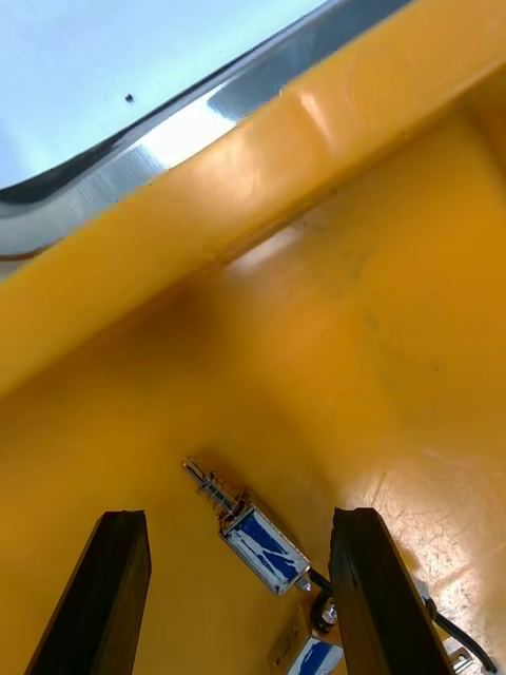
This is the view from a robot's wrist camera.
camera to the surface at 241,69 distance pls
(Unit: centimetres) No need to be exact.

13

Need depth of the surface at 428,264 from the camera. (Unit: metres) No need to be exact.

0.14

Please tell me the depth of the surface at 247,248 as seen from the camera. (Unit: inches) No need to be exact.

5

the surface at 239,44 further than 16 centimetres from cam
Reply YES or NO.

NO

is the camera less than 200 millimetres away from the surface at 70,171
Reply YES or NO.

YES

